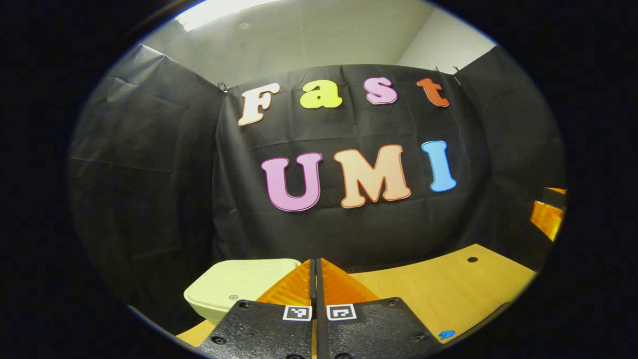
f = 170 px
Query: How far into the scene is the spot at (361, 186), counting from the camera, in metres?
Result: 0.735
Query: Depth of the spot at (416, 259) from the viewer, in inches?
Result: 26.5
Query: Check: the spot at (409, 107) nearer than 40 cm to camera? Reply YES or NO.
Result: NO.
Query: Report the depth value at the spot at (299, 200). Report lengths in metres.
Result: 0.771
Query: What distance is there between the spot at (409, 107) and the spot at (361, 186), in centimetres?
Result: 55.6
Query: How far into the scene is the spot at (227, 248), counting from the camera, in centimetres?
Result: 81.0
